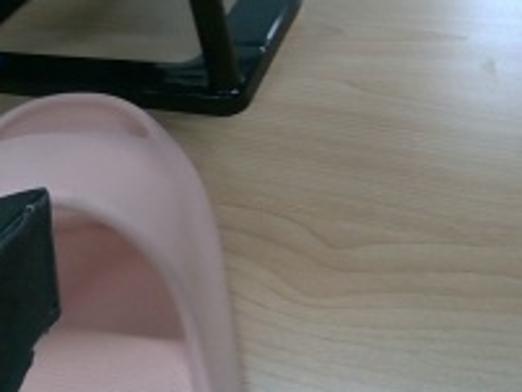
How far are pixel 518,209 and pixel 520,89 from each other (inches)? A rough figure will do. Use a full sentence.
Answer: Measured in 3D, the distance from pixel 518,209 to pixel 520,89 is 3 inches.
closer one? pixel 466,372 / the black rack at 86,14
Use a full sentence.
Answer: In this photo, of pixel 466,372 and the black rack at 86,14, the one closer to the camera is pixel 466,372.
closest to cam between pixel 364,346 and pixel 377,149? Use a full sentence.
Answer: Weighing pixel 364,346 against pixel 377,149 for camera distance, the nearer is pixel 364,346.
Of pixel 170,48 and pixel 520,89, is the latter farther from the camera? Answer yes or no.
Answer: No.
What distance separates pixel 518,209 from the camera (inches)? A rough figure will do. Use a full sentence.
Answer: The distance between the lens and pixel 518,209 is 9 inches.
Judge whether pixel 178,178 lies more than 20 inches away from the camera. Answer yes or no.
Answer: No.
